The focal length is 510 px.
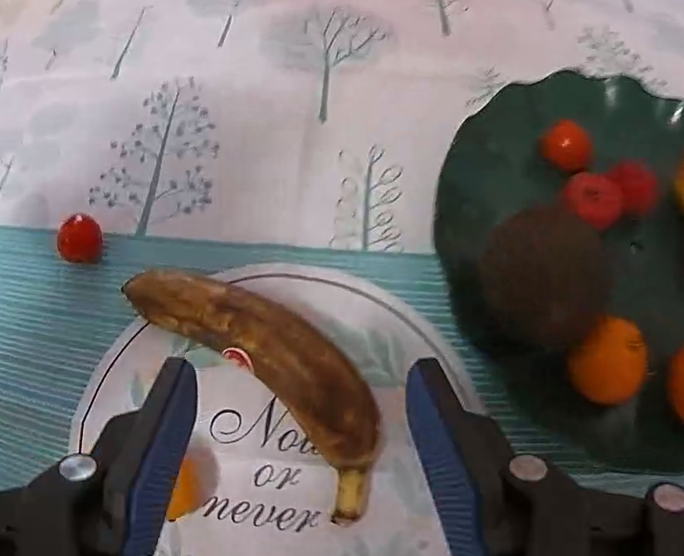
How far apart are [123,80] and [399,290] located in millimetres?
257

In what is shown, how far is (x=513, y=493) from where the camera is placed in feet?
0.25

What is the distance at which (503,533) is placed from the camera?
0.229 ft

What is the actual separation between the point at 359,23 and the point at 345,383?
27.0 centimetres

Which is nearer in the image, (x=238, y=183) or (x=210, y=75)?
(x=238, y=183)

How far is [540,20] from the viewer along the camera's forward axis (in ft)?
1.14

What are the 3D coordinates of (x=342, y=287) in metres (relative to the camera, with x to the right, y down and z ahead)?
(0.000, 0.005, 0.258)

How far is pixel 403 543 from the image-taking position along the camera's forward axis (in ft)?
0.67

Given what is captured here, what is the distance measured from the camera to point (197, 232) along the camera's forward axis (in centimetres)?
27.5

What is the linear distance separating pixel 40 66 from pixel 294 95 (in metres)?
0.24

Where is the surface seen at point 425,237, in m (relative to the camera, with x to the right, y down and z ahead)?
(0.045, -0.021, 0.268)

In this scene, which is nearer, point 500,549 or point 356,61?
point 500,549

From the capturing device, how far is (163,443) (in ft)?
0.29

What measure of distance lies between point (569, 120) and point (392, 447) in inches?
8.53

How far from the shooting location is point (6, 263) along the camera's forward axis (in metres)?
0.27

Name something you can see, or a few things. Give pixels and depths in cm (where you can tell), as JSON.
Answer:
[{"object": "green plate", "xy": [514, 156], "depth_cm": 27.3}, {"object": "banana", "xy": [265, 355], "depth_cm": 21.2}, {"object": "orange fruit", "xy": [188, 483]}]

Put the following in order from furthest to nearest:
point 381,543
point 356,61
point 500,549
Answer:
1. point 356,61
2. point 381,543
3. point 500,549

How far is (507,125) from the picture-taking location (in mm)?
275
